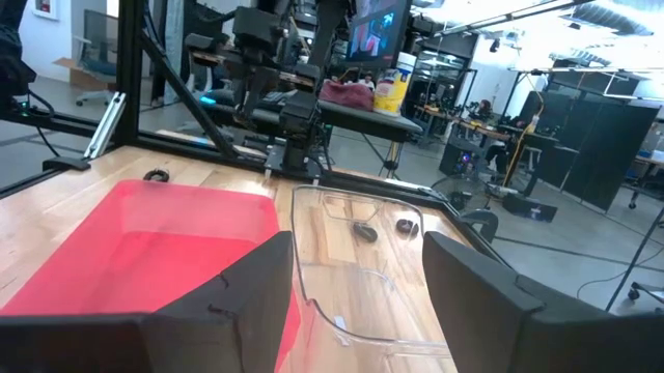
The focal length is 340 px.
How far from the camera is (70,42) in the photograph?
154.40 inches

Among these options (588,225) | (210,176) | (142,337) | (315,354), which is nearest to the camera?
(142,337)

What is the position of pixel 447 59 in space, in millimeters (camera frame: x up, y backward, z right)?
(1936, -5042, 1755)

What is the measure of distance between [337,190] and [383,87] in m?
0.555

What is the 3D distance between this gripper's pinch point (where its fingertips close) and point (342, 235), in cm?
45.6

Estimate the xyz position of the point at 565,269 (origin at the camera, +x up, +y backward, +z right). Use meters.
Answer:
(-0.710, -2.888, 2.035)

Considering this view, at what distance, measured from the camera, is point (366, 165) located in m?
3.019

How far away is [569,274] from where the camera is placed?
9.287 ft

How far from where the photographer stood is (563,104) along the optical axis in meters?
4.546

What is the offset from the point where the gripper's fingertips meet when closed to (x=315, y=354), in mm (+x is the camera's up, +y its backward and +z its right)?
(-139, -208, -25)

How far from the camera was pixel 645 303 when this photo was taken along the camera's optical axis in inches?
104.03

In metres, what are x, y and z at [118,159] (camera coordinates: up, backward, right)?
(0.056, -0.641, -0.407)

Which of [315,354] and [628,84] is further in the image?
[628,84]

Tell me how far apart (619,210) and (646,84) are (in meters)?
1.705

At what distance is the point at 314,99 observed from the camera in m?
0.698

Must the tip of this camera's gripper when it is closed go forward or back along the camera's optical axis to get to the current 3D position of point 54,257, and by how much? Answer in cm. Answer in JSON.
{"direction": "forward", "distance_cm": 15.5}

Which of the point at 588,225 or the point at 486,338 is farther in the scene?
the point at 588,225

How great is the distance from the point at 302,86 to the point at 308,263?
258 millimetres

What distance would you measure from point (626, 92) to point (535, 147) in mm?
1483

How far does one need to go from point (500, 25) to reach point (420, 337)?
562.1 centimetres

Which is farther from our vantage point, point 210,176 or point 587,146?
point 587,146

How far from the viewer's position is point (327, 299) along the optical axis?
0.396m

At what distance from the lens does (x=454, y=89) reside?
4971mm

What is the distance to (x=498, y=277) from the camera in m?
0.074

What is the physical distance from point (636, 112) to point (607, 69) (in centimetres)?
73.5

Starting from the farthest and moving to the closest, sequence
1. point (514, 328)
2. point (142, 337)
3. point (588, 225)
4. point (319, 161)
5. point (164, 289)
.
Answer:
point (588, 225)
point (319, 161)
point (164, 289)
point (514, 328)
point (142, 337)

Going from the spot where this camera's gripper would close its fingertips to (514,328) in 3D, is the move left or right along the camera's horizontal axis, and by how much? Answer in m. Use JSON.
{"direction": "right", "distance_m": 0.024}
